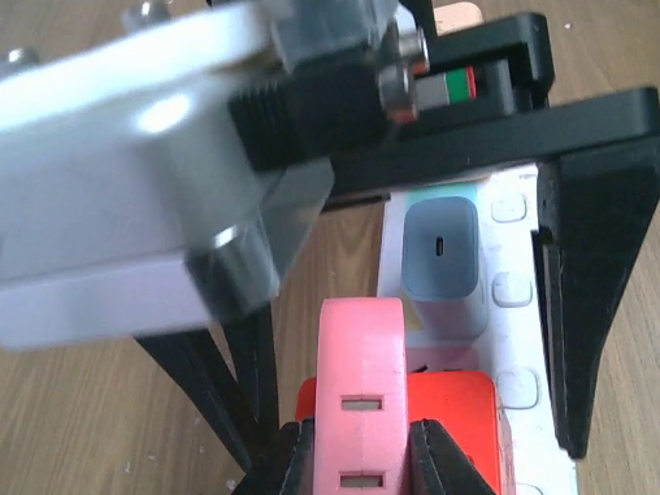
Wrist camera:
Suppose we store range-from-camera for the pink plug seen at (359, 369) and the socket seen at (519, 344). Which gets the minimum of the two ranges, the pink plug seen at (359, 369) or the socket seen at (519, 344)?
The pink plug.
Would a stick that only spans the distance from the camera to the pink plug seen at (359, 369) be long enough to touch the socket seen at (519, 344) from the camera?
No.
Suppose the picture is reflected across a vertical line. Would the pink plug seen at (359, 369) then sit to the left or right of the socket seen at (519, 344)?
Right.
